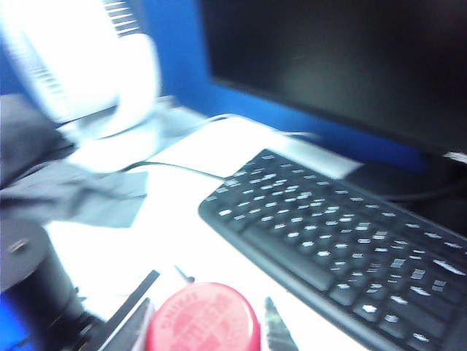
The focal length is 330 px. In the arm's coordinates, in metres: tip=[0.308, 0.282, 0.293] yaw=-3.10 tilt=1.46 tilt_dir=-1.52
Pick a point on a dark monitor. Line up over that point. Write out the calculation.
Dark monitor: pixel (378, 67)
Where the gripper would land: (206, 303)
Gap right in the image ≈ 0.120 m
Gap up in the image ≈ 0.225 m
Image right, in the arm's axes = (cos(yaw), sin(yaw)) = (cos(-3.10), sin(-3.10)) = (-0.999, -0.042)
Image up, in the arm's axes = (-sin(yaw), cos(yaw)) = (0.042, -0.999)
Move = gap right * image right + gap up * image up = 0.120 * (-0.999, -0.042) + 0.225 * (0.042, -0.999) = (-0.110, -0.230) m
New position = tip + move = (0.308, 0.282) + (-0.110, -0.230) = (0.198, 0.052) m
Length of the move = sqrt((-0.110)^2 + (-0.230)^2) = 0.255 m
Lined up before the move (within 0.02 m)? 0.255 >= 0.02, so no
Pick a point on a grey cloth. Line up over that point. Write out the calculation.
Grey cloth: pixel (60, 191)
Where the gripper would land: (206, 303)
Gap right in the image ≈ -0.238 m
Gap up in the image ≈ 0.267 m
Image right, in the arm's axes = (cos(yaw), sin(yaw)) = (cos(-3.10), sin(-3.10)) = (-0.999, -0.042)
Image up, in the arm's axes = (-sin(yaw), cos(yaw)) = (0.042, -0.999)
Move = gap right * image right + gap up * image up = -0.238 * (-0.999, -0.042) + 0.267 * (0.042, -0.999) = (0.249, -0.257) m
New position = tip + move = (0.308, 0.282) + (0.249, -0.257) = (0.557, 0.025) m
Length of the move = sqrt(0.249^2 + (-0.257)^2) = 0.358 m
Lined up before the move (within 0.02 m)? 0.358 >= 0.02, so no
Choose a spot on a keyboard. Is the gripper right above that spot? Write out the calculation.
Keyboard: pixel (380, 270)
Where the gripper would land: (206, 303)
Gap right in the image ≈ 0.130 m
Gap up in the image ≈ 0.148 m
Image right, in the arm's axes = (cos(yaw), sin(yaw)) = (cos(-3.10), sin(-3.10)) = (-0.999, -0.042)
Image up, in the arm's axes = (-sin(yaw), cos(yaw)) = (0.042, -0.999)
Move = gap right * image right + gap up * image up = 0.130 * (-0.999, -0.042) + 0.148 * (0.042, -0.999) = (-0.124, -0.153) m
New position = tip + move = (0.308, 0.282) + (-0.124, -0.153) = (0.184, 0.129) m
Length of the move = sqrt((-0.124)^2 + (-0.153)^2) = 0.197 m
Lined up (within 0.02 m)? 0.197 >= 0.02, so no
